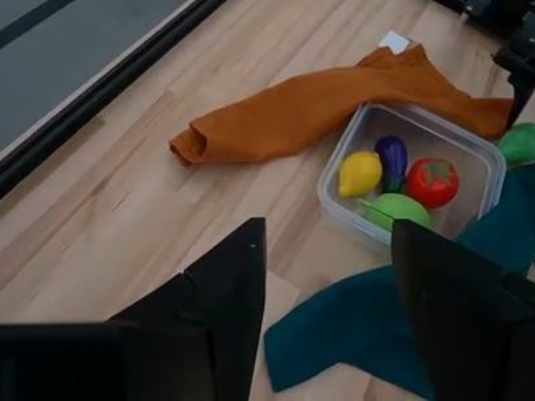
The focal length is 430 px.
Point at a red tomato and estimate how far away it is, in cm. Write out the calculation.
Pixel: (434, 176)
Opposite edges: (411, 167), (454, 195)
Size in the image = √((454 − 411)² + (195 − 167)²) = 51 px
Physical size ≈ 5.4 cm
Depth = focal length × physical size ÷ size in the image = 430 × 5.4 ÷ 51 = 45.5 cm
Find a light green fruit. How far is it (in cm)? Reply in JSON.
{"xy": [392, 208], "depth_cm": 43.2}
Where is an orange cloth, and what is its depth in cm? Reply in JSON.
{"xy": [260, 129], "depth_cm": 49.6}
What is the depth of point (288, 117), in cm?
50.3
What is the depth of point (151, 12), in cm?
185.1
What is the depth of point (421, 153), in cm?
52.5
